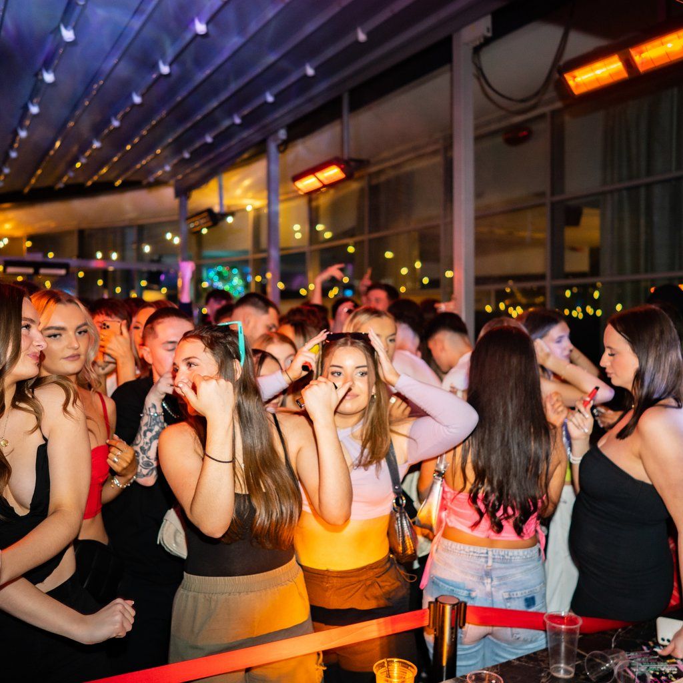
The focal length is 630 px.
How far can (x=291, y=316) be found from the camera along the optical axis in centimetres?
440

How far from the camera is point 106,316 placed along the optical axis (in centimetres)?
377

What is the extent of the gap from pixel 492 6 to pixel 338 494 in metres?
4.50

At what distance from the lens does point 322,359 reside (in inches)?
95.3

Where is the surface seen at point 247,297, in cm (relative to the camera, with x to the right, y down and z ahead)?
(-61, -28, 412)

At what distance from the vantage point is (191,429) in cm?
192

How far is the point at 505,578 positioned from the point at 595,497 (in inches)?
17.2

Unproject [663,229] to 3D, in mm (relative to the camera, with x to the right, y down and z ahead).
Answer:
(2810, -979, 5512)

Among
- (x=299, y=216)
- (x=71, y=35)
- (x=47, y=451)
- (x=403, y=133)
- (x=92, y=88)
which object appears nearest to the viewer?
(x=47, y=451)

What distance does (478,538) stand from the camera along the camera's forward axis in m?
2.30

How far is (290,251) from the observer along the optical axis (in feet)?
34.0

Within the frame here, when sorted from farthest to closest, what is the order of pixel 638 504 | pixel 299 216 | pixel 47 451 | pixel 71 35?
pixel 299 216 > pixel 71 35 > pixel 638 504 > pixel 47 451

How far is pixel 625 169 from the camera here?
576 cm

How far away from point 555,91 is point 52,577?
6075 mm

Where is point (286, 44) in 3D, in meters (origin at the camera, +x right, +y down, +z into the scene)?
(-0.49, -2.67, 5.69)

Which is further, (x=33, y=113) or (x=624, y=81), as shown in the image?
(x=33, y=113)

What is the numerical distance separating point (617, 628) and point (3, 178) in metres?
10.8

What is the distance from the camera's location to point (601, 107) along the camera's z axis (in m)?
5.91

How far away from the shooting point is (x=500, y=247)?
7.04 m

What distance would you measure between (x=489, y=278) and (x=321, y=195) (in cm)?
365

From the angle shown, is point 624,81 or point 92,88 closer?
point 624,81

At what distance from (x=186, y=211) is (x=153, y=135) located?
3.23m
